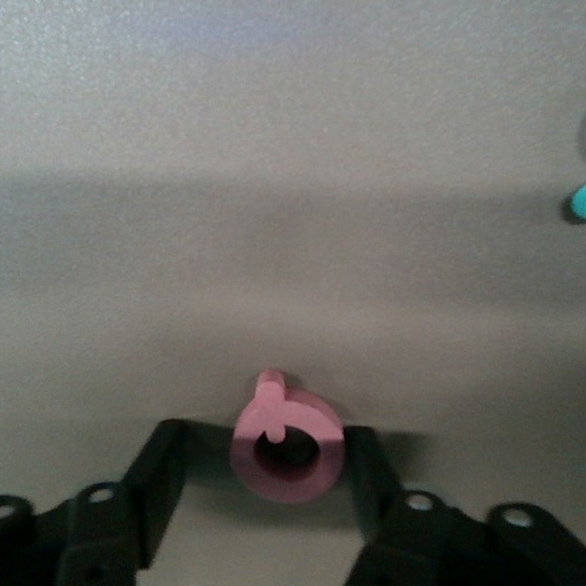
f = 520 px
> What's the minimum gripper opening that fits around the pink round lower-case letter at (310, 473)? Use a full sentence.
The pink round lower-case letter at (310, 473) measures 32 millimetres across.
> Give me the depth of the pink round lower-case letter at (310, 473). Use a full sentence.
The pink round lower-case letter at (310, 473) appears at a camera distance of 144 millimetres.
